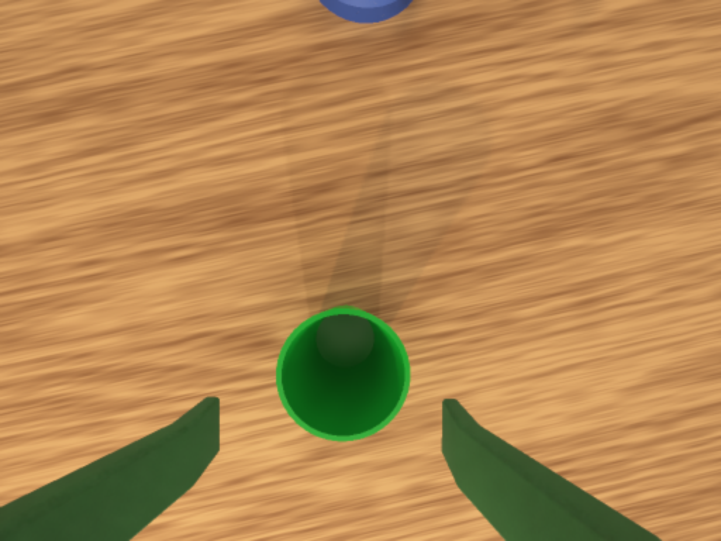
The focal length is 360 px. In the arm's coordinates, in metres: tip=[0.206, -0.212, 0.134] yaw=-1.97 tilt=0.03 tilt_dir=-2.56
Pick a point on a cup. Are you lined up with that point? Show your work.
Cup: pixel (342, 374)
Spot straight below the gripper: (339, 346)
Error right in the image ≈ 0.003 m
Error up in the image ≈ -0.017 m
Image right, in the arm's axes = (cos(yaw), sin(yaw)) = (cos(-1.97), sin(-1.97)) = (-0.389, -0.921)
Image up, in the arm's axes = (-sin(yaw), cos(yaw)) = (0.921, -0.389)
Move = error right × image right + error up × image up = 0.003 × (-0.389, -0.921) + (-0.017) × (0.921, -0.389) = (-0.017, 0.004) m
New position = tip + move = (0.206, -0.212) + (-0.017, 0.004) = (0.189, -0.208) m
Distance to move = √((-0.017)² + 0.004²) = 0.017 m
Lined up (within 0.02 m)? 0.017 < 0.02, so yes
